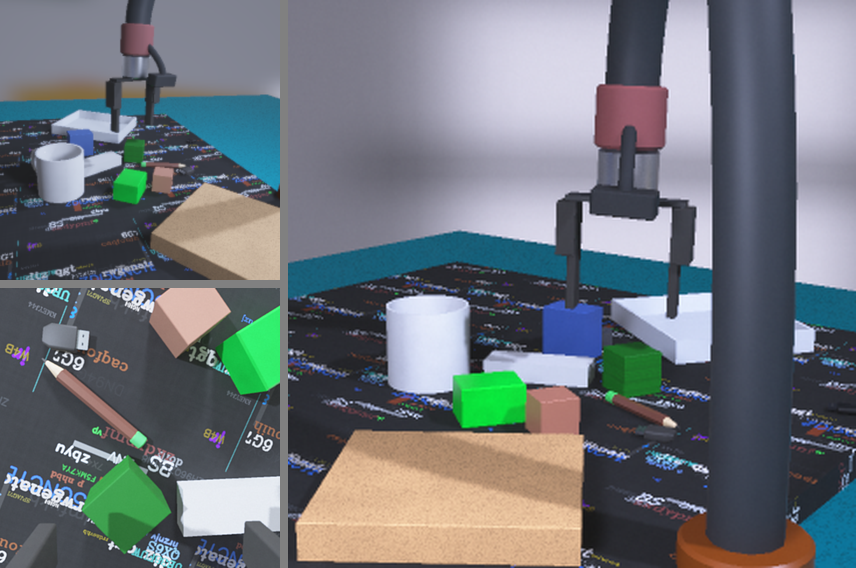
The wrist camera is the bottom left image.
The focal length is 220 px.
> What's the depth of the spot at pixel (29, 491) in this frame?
18.2 cm
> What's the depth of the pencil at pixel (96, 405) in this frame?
17.1 cm
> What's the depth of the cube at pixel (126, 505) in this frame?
14.5 cm
